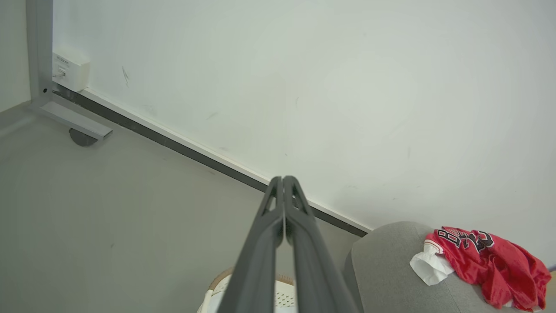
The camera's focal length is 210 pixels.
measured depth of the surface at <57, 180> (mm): 480
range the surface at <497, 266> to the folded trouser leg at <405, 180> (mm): not in view
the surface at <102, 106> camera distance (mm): 646
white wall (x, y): <347, 87>
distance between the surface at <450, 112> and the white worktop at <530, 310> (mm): white worktop not found
